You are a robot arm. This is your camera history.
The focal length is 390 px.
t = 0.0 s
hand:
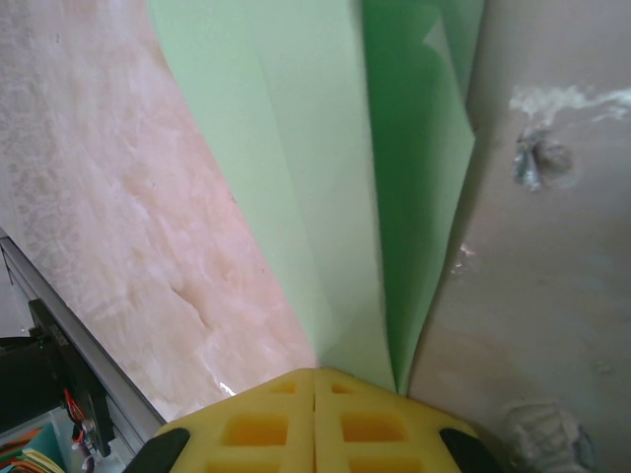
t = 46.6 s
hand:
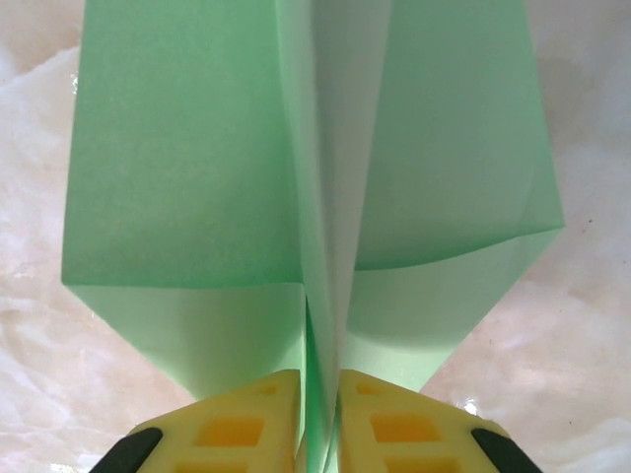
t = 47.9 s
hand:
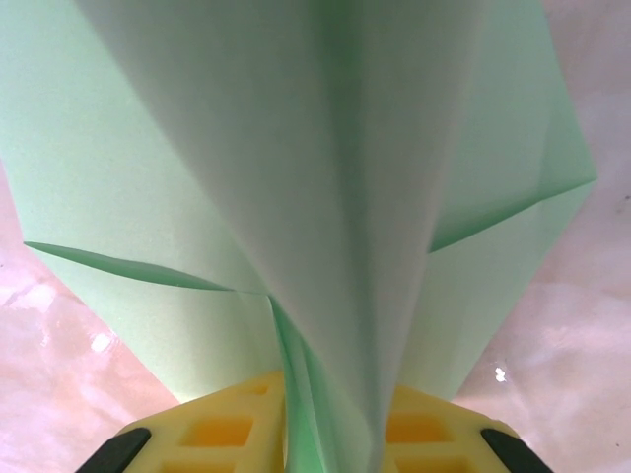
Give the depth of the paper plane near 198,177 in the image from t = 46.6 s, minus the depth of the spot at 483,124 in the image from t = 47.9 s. 2.3 centimetres
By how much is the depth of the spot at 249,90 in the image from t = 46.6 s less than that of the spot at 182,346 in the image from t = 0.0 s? 6.5 centimetres
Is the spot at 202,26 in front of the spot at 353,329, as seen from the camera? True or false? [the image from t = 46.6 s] true
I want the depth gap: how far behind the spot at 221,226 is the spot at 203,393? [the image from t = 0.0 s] about 3.9 centimetres
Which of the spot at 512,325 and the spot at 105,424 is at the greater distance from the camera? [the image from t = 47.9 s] the spot at 105,424
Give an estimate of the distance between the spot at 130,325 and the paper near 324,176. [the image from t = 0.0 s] about 15.9 centimetres
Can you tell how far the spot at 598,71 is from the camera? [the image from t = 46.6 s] about 7.8 centimetres
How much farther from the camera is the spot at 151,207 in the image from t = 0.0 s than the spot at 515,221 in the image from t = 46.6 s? 4.8 centimetres
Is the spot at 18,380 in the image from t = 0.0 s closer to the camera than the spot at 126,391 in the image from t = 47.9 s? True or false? false
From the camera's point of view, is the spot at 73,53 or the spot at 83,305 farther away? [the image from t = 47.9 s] the spot at 83,305
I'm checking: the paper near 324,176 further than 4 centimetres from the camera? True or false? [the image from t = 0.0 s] true
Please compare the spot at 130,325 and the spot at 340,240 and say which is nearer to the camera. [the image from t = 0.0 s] the spot at 340,240
